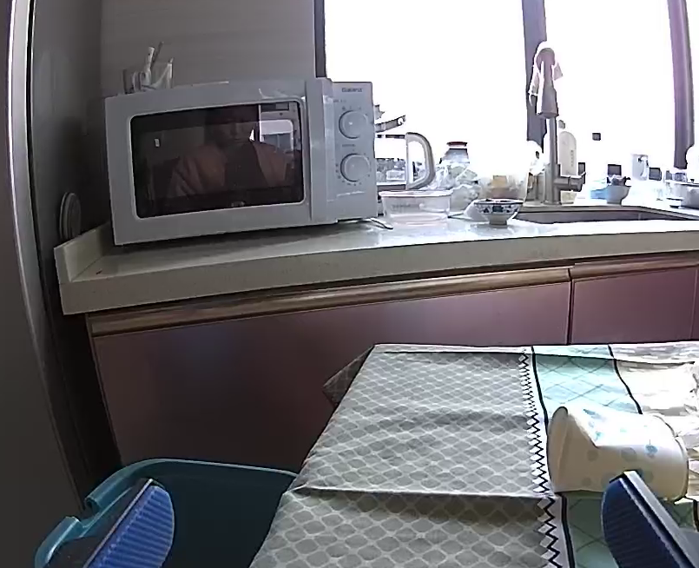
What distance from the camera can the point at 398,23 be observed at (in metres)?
1.350

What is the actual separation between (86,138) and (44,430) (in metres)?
0.562

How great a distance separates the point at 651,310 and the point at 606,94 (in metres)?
1.039

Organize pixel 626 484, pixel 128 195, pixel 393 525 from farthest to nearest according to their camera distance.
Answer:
pixel 128 195 > pixel 393 525 > pixel 626 484

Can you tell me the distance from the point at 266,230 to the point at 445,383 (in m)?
0.513

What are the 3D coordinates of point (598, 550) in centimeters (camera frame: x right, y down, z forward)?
(12.9, 13.7, 23.2)

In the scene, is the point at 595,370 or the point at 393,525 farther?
the point at 595,370

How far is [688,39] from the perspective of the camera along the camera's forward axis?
5.232 ft

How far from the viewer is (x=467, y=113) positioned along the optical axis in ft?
4.734

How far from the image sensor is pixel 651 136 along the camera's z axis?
5.481 feet

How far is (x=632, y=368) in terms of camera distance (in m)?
0.466

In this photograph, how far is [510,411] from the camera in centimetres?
40.3

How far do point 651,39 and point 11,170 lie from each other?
6.537 feet

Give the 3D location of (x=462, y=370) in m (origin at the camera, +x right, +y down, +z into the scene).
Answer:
(0.105, 0.080, 0.488)

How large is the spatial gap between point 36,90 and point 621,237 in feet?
2.975

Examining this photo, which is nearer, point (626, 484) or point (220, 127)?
point (626, 484)

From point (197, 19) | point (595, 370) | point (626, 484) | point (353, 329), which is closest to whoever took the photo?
point (626, 484)

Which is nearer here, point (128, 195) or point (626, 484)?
point (626, 484)

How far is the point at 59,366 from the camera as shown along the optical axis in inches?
23.15

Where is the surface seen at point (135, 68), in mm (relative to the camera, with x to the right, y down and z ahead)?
(-419, -424, 924)

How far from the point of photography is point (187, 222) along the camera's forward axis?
82.8cm

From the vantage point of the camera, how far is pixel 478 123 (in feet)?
4.769

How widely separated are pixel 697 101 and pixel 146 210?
1911mm
